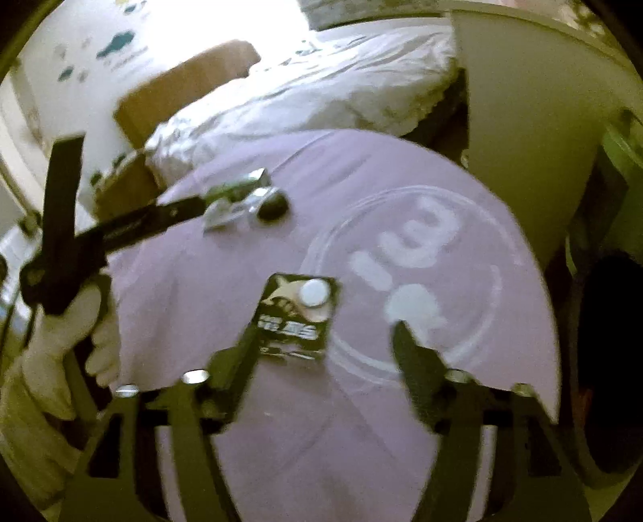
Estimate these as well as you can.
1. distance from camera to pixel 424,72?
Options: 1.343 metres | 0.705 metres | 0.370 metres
0.705 metres
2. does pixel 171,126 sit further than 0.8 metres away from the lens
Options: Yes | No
Yes
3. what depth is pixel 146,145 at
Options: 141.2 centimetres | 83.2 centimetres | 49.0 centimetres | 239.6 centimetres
141.2 centimetres
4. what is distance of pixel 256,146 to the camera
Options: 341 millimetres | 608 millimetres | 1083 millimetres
341 millimetres
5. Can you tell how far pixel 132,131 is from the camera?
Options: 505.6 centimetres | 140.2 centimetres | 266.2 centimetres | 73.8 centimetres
140.2 centimetres
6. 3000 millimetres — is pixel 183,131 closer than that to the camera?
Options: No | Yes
Yes
